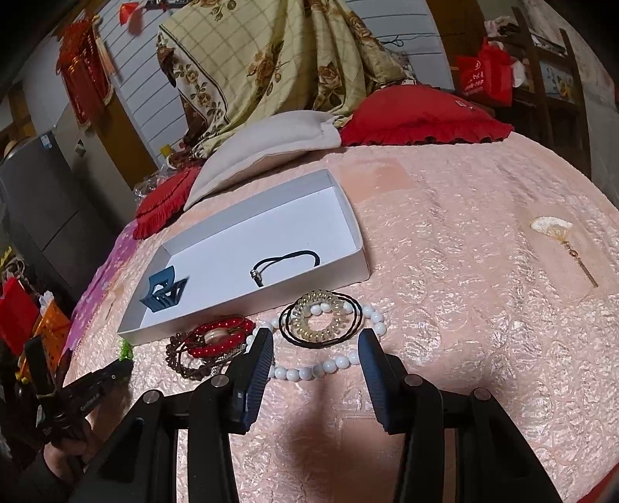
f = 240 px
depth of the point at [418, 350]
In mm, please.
143 mm
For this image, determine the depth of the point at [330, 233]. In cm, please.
26.8 cm
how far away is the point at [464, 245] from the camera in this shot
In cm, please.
18.6 cm
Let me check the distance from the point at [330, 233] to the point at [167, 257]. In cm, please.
32.5 cm
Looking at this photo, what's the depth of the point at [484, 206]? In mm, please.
208 mm
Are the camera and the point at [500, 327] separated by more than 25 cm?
no
